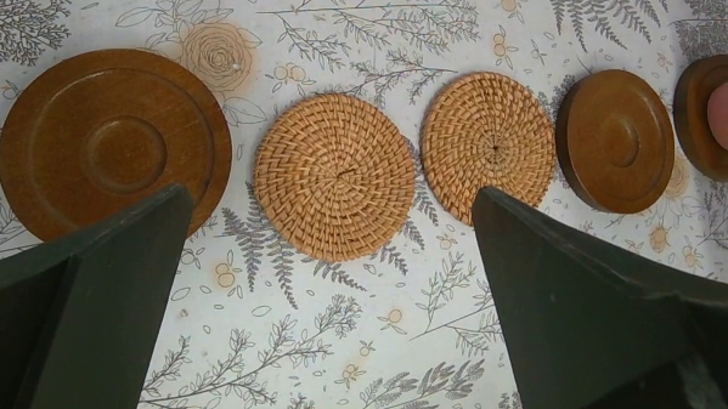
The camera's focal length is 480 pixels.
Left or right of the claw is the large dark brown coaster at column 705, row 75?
To reach the large dark brown coaster at column 705, row 75, the hand has to go right.
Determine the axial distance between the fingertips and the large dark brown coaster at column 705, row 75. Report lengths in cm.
In the pointing direction, the distance still to close between the jaws and the large dark brown coaster at column 705, row 75 is 20.6 cm.
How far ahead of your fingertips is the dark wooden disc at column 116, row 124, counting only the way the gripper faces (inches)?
The remaining forward travel before the fingers are even with the dark wooden disc at column 116, row 124 is 3.1 in.
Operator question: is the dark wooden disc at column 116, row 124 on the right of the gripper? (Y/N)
N
